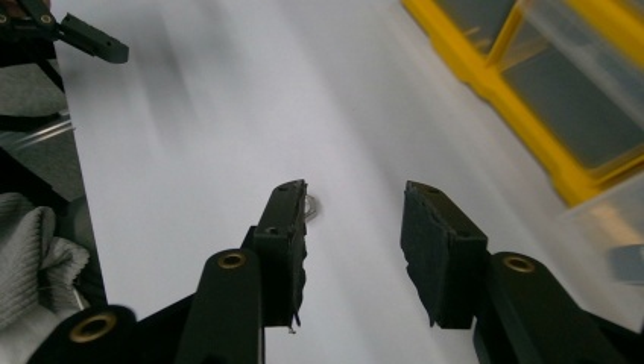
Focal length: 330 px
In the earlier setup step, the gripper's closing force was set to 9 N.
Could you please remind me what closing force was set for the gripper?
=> The gripper's closing force was set to 9 N.
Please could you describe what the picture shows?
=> A pair of black gripper jaws is held over a white surface with a small shiny metal piece on it, with a yellow-framed case at the upper right and a grey cloth at the lower left.
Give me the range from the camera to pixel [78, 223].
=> It's roughly 0.37 m from the lens.
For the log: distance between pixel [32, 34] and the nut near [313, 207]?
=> The distance is about 0.23 m.
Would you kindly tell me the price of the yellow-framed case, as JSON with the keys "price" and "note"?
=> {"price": null, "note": "The price can't be told from the photo."}
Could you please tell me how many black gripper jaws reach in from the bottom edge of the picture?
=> Two jaws.
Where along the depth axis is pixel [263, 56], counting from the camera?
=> 0.34 m.
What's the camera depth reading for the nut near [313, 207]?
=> Around 0.27 m.
